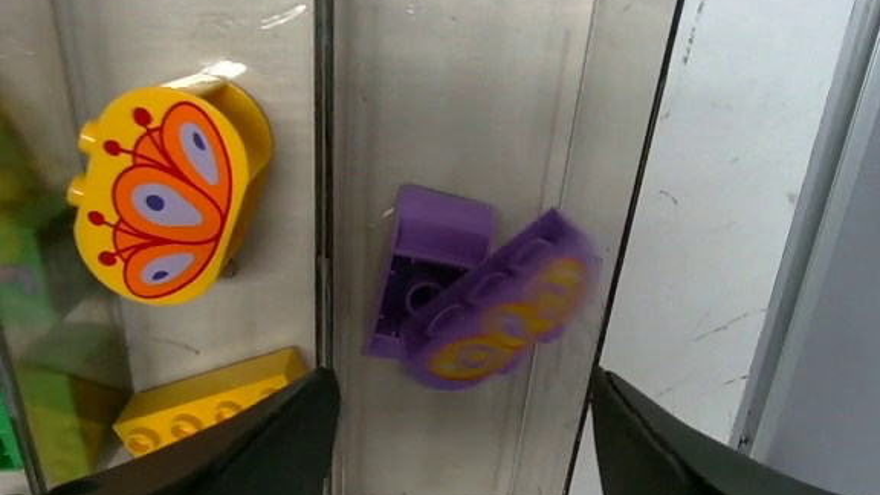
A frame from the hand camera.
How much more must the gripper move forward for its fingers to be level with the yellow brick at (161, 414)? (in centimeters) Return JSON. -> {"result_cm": 2.1}
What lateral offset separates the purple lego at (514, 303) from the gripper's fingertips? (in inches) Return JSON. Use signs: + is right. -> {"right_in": 0.5}
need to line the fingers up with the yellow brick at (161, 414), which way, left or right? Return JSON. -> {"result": "left"}
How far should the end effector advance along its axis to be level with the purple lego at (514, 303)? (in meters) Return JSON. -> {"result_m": 0.042}
